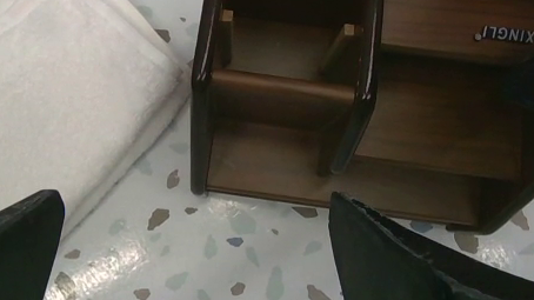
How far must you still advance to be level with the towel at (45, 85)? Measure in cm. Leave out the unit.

15.2

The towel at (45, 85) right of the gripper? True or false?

false

